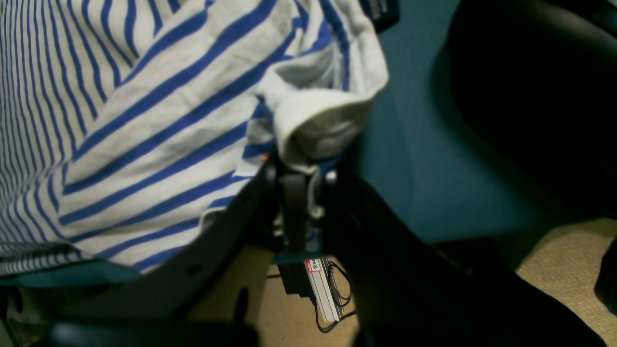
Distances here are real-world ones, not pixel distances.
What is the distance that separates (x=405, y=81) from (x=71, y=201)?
219 mm

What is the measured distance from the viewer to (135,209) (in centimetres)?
15.3

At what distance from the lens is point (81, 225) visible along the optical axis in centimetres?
17.5

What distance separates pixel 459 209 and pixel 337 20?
9.1cm

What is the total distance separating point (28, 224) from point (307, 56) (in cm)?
26.4

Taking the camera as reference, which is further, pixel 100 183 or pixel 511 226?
pixel 100 183

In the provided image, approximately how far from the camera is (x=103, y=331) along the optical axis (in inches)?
1.51

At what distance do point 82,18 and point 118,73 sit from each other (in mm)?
45

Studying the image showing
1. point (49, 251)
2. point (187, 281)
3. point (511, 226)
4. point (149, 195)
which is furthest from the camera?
point (49, 251)

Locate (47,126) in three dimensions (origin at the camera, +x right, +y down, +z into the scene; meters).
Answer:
(-0.211, -0.038, 0.210)

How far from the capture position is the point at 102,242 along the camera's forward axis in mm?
176

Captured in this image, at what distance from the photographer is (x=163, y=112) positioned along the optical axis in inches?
5.43

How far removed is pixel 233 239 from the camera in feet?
0.216

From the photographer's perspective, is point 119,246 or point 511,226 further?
point 119,246

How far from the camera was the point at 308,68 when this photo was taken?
0.100m

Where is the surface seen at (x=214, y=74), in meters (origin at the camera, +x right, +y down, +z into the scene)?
(-0.045, -0.047, 0.126)

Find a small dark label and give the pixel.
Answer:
(381, 9)

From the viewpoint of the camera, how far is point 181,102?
13.4 centimetres
